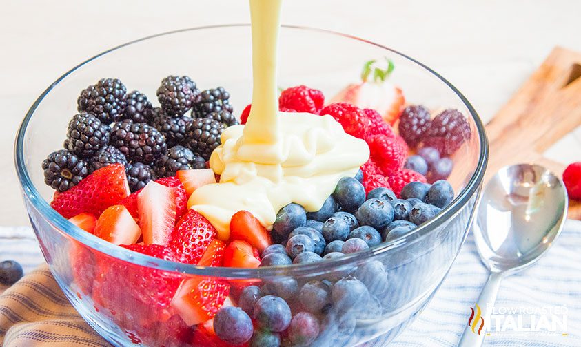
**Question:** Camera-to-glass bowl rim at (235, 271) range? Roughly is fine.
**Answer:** 36 cm

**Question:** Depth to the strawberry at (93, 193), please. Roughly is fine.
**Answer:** 45 cm

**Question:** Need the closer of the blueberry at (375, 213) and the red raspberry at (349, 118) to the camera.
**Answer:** The blueberry

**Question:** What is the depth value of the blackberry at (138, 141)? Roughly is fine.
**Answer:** 48 cm

